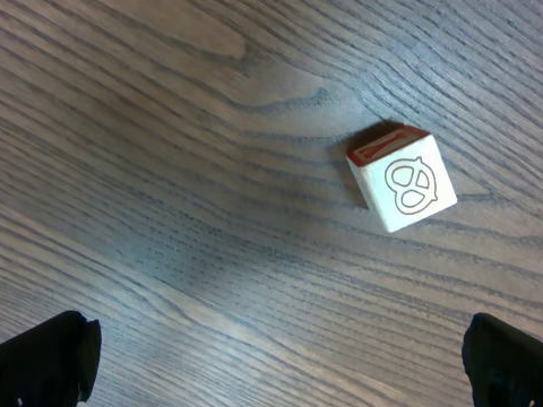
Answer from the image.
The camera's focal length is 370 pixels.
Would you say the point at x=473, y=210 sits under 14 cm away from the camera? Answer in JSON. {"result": false}
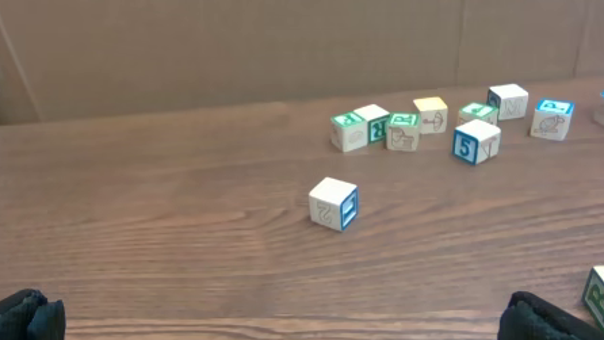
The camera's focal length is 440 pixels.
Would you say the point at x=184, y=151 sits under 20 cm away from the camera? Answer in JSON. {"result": false}
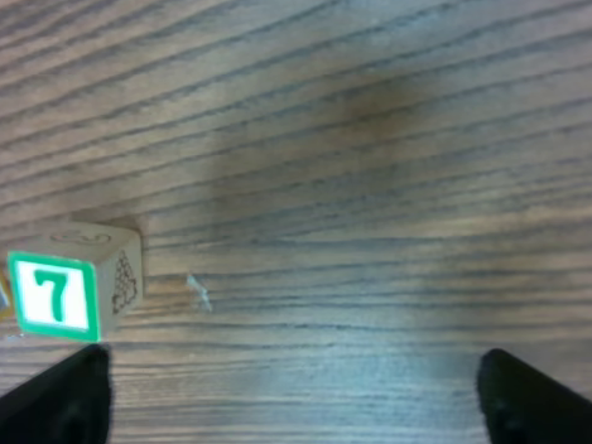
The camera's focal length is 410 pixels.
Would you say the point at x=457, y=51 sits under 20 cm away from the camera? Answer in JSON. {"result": true}
